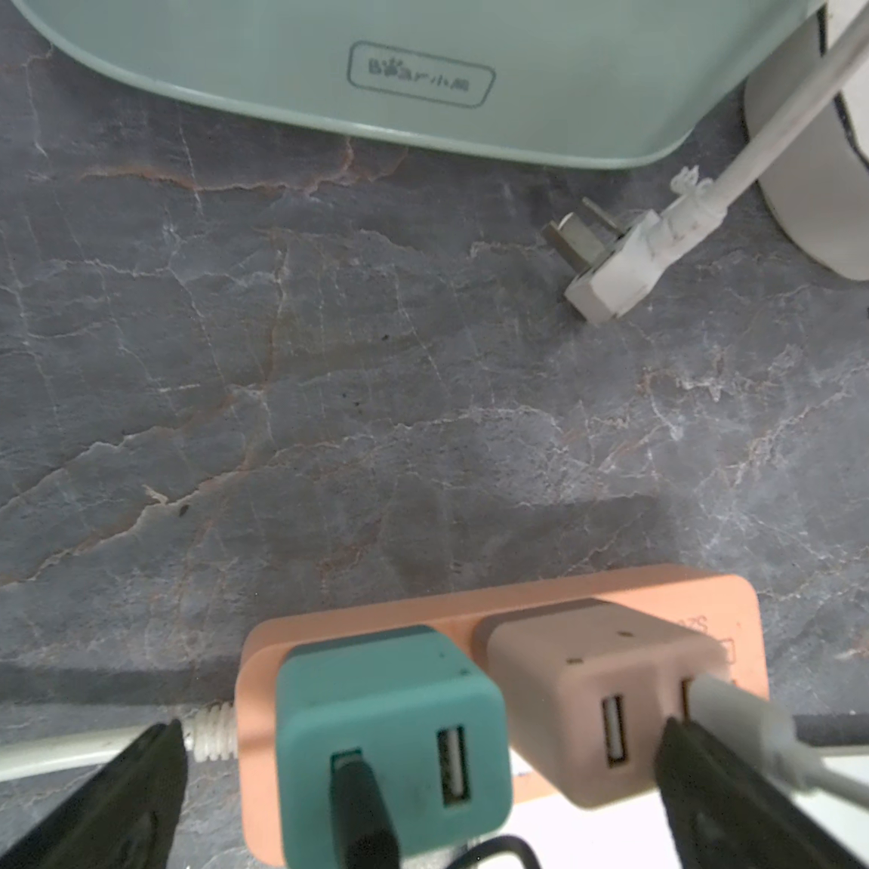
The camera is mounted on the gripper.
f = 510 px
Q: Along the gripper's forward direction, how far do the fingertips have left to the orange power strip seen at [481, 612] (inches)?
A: 1.7
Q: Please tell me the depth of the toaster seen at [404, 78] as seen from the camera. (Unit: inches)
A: 5.3
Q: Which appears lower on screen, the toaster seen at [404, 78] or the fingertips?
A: the fingertips
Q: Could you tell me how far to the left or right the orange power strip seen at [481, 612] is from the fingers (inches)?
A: right: 0.7
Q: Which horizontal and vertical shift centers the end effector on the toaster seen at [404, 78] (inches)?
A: left: 0.1, up: 4.4
